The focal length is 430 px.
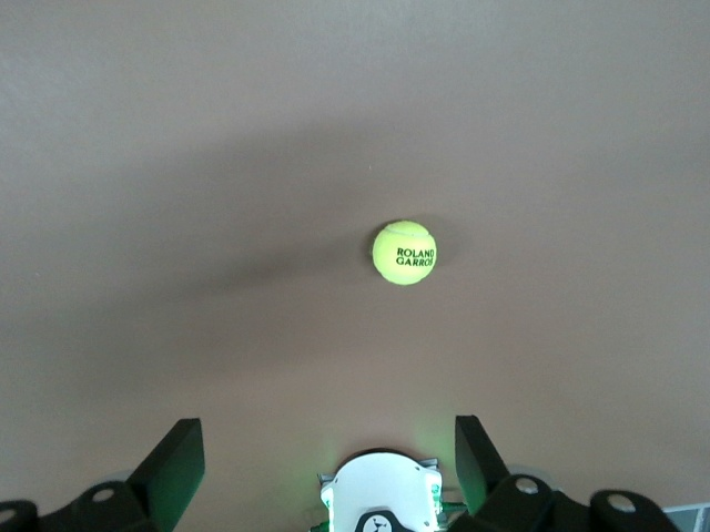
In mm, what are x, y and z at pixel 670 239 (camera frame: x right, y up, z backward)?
(366, 33, -496)

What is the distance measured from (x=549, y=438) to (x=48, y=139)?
746 millimetres

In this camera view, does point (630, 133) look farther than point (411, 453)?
No

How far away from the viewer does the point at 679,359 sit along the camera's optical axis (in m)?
0.576

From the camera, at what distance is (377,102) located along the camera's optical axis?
0.425 metres

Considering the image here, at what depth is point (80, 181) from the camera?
1.492ft

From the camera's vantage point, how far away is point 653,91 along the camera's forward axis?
423mm

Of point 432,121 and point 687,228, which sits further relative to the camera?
point 687,228

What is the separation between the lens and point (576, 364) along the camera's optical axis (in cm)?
57.6

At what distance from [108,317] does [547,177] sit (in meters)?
0.545

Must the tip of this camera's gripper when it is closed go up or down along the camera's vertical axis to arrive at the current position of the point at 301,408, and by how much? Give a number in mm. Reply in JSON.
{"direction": "down", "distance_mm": 139}

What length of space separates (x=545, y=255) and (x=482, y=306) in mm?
96

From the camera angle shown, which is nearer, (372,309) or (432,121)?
(432,121)

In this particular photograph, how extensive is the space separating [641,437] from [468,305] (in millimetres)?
375

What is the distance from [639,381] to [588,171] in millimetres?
328

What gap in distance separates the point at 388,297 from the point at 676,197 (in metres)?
0.341

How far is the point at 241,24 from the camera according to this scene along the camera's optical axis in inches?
15.48

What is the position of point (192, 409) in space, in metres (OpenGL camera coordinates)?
(-0.232, -0.200, -0.601)

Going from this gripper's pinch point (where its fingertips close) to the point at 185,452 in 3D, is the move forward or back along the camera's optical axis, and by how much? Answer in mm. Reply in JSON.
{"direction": "back", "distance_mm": 29}

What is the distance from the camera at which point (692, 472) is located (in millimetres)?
678

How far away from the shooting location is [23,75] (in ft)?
1.340

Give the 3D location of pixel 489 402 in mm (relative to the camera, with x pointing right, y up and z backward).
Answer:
(187, -191, -605)

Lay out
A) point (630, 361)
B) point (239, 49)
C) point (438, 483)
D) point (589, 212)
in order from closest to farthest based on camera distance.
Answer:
point (239, 49) → point (589, 212) → point (630, 361) → point (438, 483)

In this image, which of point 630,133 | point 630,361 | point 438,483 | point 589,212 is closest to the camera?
point 630,133

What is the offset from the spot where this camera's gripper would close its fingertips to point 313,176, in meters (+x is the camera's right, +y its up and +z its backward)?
(-0.036, 0.157, -0.294)

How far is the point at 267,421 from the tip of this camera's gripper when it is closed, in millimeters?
494

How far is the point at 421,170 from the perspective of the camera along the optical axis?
1.498 feet
